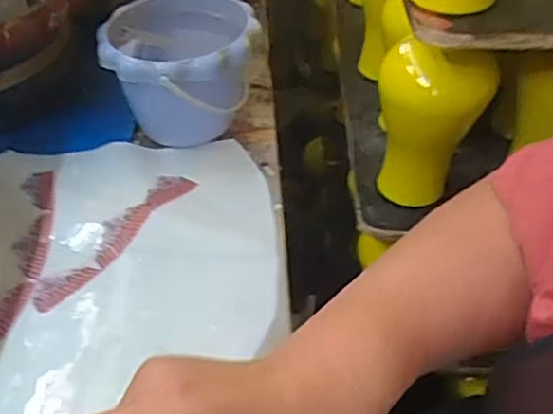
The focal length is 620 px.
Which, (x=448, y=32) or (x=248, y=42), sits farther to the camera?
(x=248, y=42)

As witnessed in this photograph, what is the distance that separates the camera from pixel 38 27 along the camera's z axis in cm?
60.4

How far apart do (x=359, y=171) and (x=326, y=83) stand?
628 millimetres

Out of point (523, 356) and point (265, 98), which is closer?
point (523, 356)

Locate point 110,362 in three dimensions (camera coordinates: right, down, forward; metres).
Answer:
(-0.129, 0.121, 0.464)

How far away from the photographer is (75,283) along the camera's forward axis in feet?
1.727

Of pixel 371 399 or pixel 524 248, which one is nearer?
pixel 371 399

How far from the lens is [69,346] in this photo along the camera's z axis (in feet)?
1.550

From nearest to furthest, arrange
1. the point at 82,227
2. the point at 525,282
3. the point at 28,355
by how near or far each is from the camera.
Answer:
the point at 525,282 < the point at 28,355 < the point at 82,227

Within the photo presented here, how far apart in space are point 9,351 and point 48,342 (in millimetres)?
33

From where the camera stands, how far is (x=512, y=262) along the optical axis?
350 millimetres

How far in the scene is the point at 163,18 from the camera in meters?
0.681

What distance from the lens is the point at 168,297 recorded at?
511mm

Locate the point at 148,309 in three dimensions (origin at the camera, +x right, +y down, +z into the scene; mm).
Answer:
(-106, 85, 502)

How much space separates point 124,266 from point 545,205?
33.5 cm

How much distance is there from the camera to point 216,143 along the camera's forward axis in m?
0.676

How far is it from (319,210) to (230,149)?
532 mm

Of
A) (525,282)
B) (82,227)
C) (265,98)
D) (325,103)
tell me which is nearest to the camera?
(525,282)

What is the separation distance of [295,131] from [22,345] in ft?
2.751

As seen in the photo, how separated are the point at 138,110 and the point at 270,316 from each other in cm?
28.4

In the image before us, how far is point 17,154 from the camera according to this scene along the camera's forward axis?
637mm

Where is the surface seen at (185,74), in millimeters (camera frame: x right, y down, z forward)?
(-85, -121, 578)

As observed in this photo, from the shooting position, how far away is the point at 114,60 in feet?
1.957
